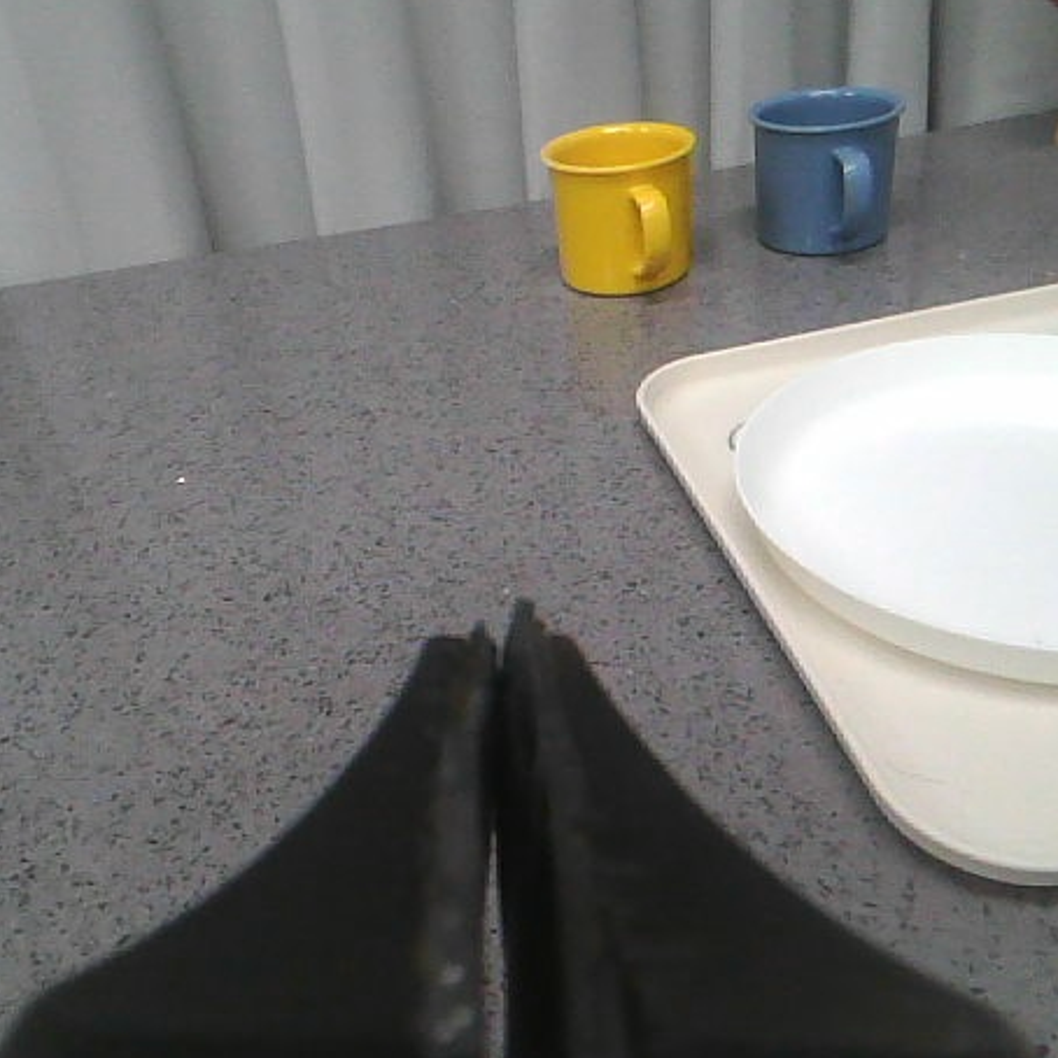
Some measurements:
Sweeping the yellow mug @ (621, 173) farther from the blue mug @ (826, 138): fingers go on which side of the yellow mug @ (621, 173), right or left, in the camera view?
right

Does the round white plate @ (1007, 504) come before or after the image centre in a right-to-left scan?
before

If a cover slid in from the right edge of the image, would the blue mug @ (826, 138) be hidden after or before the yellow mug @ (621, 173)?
before

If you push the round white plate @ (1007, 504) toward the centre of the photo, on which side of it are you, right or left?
right

